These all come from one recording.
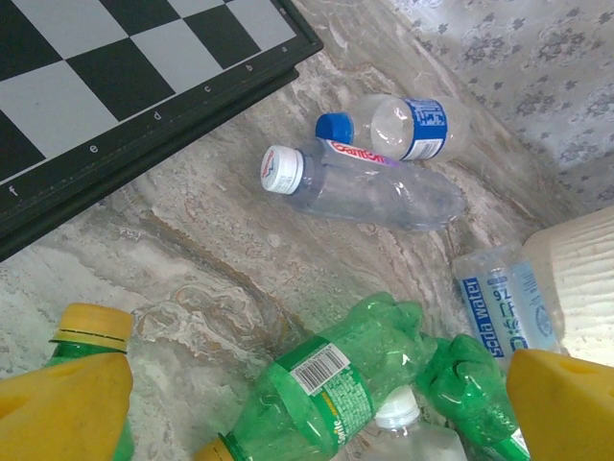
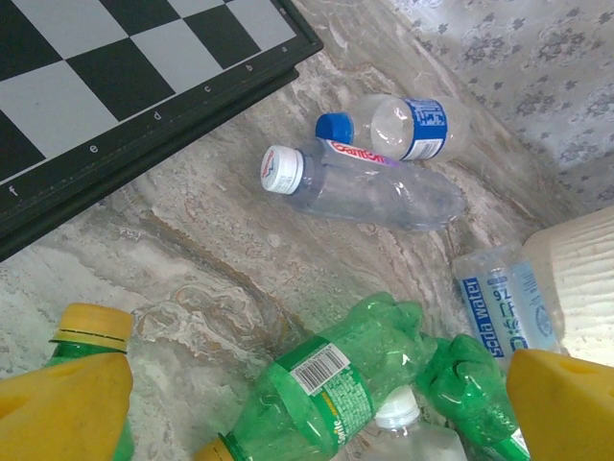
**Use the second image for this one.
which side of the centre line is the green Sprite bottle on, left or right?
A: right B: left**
A: right

